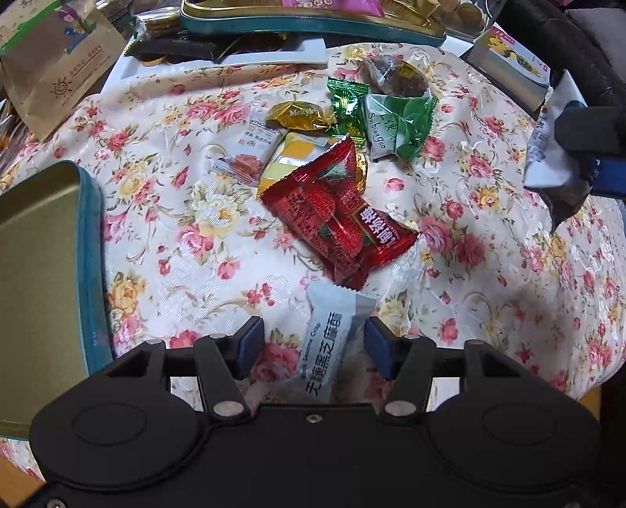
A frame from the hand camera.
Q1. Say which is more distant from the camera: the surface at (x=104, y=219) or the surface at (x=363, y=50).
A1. The surface at (x=363, y=50)

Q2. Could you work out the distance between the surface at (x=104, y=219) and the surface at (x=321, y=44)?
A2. 24.4 cm

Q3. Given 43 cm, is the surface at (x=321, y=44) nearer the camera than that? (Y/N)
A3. Y

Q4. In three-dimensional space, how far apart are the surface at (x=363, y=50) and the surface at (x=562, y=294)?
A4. 29.1 cm

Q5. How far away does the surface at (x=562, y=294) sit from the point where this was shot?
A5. 18.7 cm

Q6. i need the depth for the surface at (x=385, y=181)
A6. 19.5 cm

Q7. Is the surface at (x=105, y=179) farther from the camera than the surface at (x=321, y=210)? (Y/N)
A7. Y

